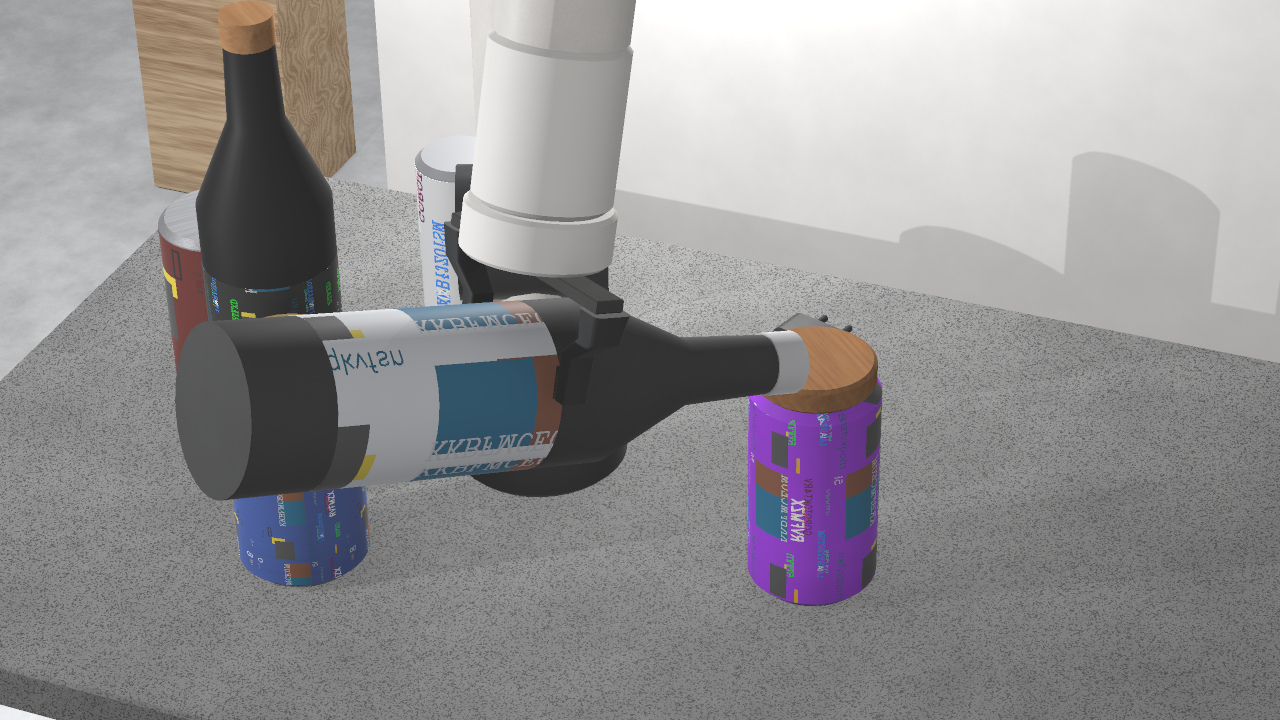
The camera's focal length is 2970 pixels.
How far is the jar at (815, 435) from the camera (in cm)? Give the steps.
Actual size ≈ 15.5 cm
Edges: (815, 326), (815, 605)
Apparent size = 605 - 326 = 279 px
Distance = focal length * actual size / apparent size = 2970 * 15.5 / 279 = 165.0 cm
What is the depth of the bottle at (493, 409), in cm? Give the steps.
Actual size ≈ 7.4 cm
Edges: (486, 302), (498, 471)
Apparent size = sqrt((498 - 486)^2 + (471 - 302)^2) = 169 px
Distance = focal length * actual size / apparent size = 2970 * 7.4 / 169 = 130.0 cm
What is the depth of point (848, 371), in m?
1.575
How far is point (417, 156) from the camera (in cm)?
180.2
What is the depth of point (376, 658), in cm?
160.9
